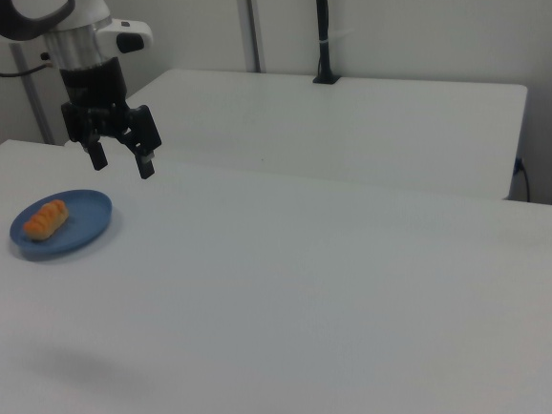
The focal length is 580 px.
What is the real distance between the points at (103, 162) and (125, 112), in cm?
12.8
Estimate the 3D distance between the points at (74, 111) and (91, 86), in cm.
9.6
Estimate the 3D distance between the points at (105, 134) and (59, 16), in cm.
18.6
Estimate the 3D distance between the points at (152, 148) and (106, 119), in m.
0.071
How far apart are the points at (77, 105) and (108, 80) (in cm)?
5.3
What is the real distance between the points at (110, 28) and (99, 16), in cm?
1.8
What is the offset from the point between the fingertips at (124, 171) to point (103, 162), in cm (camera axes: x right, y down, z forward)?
-3.6, -1.4, 2.1
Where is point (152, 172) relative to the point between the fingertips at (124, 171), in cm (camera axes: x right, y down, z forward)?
4.6, 0.3, -3.1
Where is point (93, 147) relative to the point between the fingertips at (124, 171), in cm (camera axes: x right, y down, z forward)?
-4.6, -3.4, 0.1
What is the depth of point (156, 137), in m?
0.773
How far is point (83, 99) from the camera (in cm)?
73.8
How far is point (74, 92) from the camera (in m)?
0.736
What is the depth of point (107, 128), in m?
0.770
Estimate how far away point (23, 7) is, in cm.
60.2
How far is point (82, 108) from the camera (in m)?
0.746
